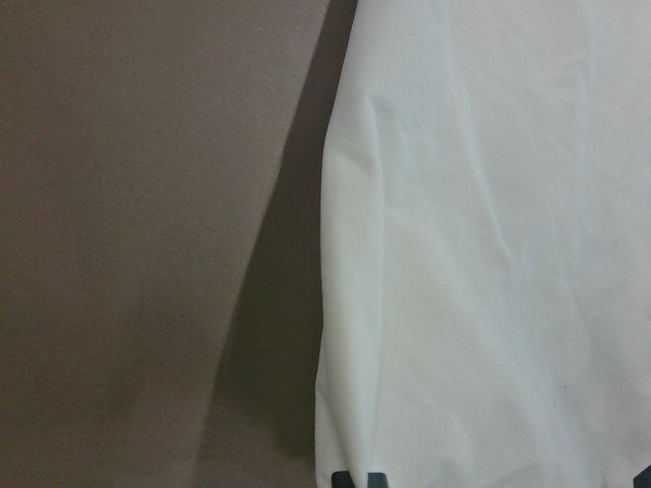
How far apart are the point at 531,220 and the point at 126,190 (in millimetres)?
219

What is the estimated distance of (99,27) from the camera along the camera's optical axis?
16.3cm

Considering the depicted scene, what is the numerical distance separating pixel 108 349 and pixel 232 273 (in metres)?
0.049

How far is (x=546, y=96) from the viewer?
0.981 feet

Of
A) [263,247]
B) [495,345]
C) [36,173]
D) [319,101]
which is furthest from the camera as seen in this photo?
[495,345]

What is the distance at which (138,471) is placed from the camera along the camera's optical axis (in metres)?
0.152

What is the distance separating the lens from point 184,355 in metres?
0.164

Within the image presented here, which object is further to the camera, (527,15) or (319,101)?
(527,15)

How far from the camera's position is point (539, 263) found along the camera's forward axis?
274 millimetres

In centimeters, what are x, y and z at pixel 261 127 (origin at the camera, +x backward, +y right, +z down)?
(-19.2, -2.6, -4.8)

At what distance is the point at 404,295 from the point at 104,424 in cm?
13.0

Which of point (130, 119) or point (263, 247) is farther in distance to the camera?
point (263, 247)

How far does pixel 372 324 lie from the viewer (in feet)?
0.572

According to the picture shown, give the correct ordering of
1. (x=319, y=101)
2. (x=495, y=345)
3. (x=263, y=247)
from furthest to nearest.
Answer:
1. (x=495, y=345)
2. (x=319, y=101)
3. (x=263, y=247)

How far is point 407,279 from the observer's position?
0.218 metres

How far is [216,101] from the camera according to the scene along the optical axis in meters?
0.182

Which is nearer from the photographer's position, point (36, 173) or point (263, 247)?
point (36, 173)

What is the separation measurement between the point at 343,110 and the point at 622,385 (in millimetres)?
254

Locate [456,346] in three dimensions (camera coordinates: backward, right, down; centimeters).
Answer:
(-22.8, 6.3, 4.8)

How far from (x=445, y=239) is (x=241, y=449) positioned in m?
0.133

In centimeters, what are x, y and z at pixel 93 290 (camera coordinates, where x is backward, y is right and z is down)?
(-15.2, -7.5, 1.4)

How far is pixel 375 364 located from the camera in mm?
172

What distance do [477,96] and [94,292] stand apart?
0.217 metres
